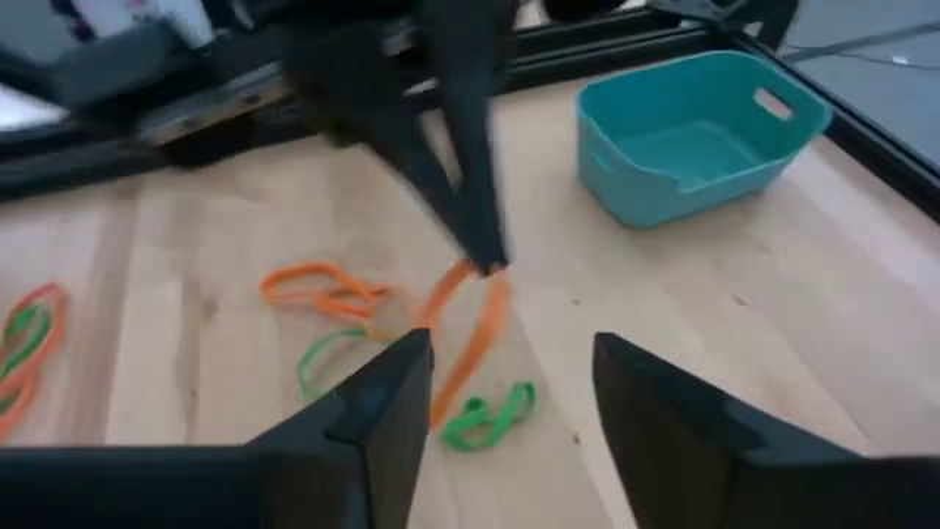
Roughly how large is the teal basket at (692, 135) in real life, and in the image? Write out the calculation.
True size ~ 16.3 cm
Edge pixels: (578, 164), (825, 101)
Apparent size = sqrt((825 - 578)**2 + (164 - 101)**2) = 255 px
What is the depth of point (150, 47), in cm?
12.2
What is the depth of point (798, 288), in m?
0.296
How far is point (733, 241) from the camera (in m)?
0.321
